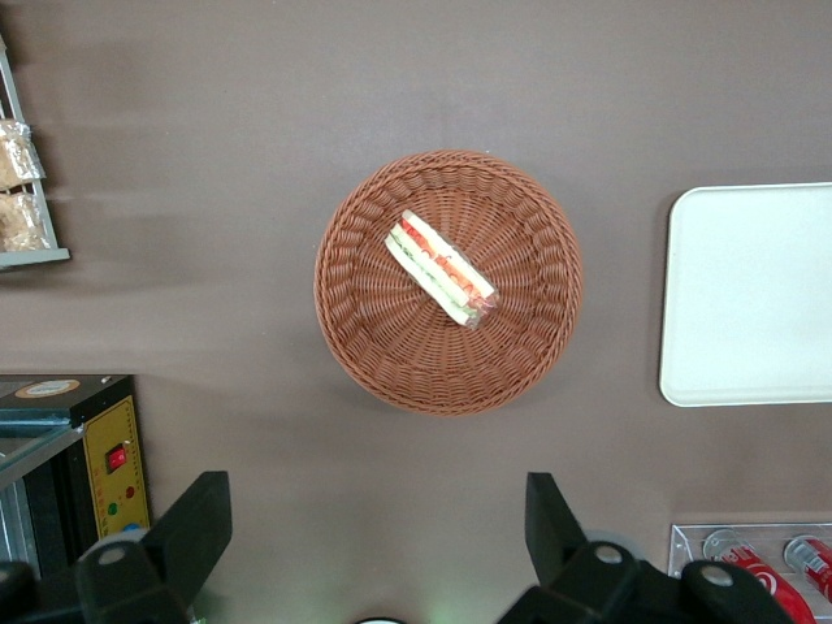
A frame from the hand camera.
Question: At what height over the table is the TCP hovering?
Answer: Approx. 452 millimeters.

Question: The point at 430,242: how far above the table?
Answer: Approx. 74 millimeters.

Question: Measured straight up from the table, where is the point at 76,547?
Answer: Approx. 132 millimeters.

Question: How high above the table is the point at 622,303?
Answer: Approx. 0 millimeters.

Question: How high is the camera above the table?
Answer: Approx. 601 millimeters.

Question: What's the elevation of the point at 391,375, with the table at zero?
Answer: Approx. 31 millimeters.

